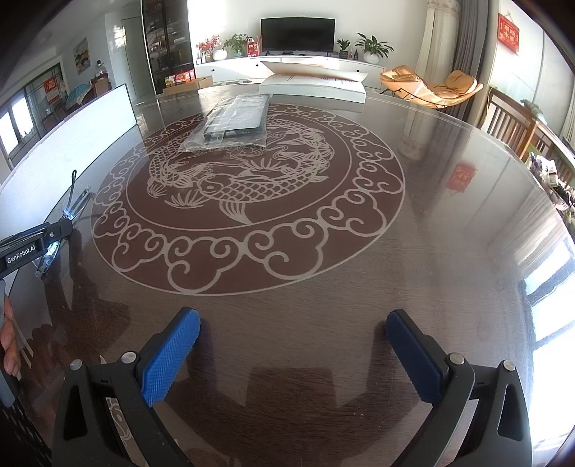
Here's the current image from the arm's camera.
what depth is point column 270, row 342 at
10.8 cm, roughly.
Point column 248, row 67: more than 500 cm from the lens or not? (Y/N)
N.
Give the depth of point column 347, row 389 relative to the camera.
It's 9.3 cm away.
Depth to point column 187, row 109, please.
Roughly 33.4 cm.
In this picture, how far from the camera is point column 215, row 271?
Looks like 13.3 cm.
